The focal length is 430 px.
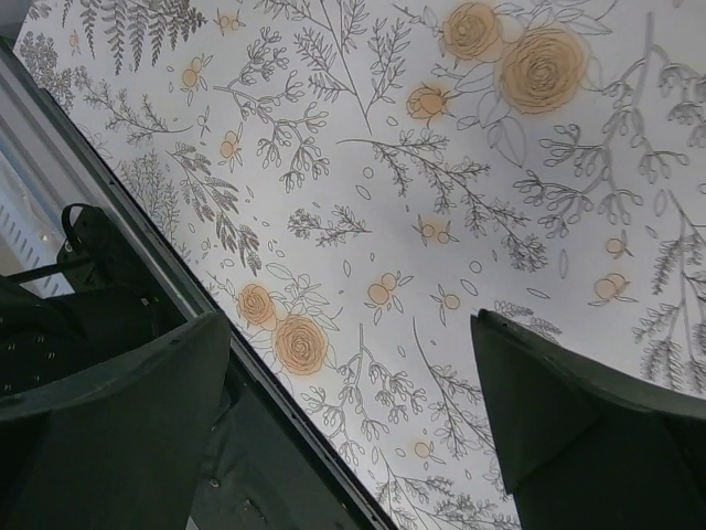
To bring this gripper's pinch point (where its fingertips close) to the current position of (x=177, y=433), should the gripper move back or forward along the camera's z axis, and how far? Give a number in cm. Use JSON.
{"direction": "back", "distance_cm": 4.2}

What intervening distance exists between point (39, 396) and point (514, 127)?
0.210 m

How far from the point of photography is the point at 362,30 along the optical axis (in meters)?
0.235

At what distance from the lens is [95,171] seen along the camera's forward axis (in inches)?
13.30

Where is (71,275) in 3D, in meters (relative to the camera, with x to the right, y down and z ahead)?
(-0.235, 0.004, 0.354)

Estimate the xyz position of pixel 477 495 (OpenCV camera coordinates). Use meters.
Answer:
(0.068, 0.124, 0.237)

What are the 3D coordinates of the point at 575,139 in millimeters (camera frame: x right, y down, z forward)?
(103, -61, 199)

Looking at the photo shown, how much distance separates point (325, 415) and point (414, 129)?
17.9 cm

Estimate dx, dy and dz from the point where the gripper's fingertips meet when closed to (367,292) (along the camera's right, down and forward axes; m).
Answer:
(0.009, -0.005, 0.101)

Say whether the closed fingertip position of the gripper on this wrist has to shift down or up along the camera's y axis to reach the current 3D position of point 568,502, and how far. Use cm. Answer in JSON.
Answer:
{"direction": "down", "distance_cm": 2.8}

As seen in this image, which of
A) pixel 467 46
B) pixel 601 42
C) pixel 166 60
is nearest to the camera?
pixel 601 42

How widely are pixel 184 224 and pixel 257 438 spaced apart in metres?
0.158

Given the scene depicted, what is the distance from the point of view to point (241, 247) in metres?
0.285

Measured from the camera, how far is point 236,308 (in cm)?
29.2

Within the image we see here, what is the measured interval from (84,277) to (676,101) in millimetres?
400

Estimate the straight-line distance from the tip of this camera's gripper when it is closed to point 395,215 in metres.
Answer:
0.104

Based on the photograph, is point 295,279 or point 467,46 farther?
point 295,279

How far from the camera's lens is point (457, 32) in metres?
0.215

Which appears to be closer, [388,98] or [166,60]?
[388,98]

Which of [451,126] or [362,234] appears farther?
[362,234]

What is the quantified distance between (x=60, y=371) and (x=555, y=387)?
0.263 m

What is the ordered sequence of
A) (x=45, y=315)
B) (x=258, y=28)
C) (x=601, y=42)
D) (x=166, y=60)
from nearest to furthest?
(x=601, y=42)
(x=45, y=315)
(x=258, y=28)
(x=166, y=60)

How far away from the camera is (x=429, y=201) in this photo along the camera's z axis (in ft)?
0.754

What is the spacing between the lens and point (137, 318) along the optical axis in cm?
30.6

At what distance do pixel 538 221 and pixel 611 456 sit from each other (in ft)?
0.516

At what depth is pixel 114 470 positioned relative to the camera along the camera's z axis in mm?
80

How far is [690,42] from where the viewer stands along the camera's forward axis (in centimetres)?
17.8
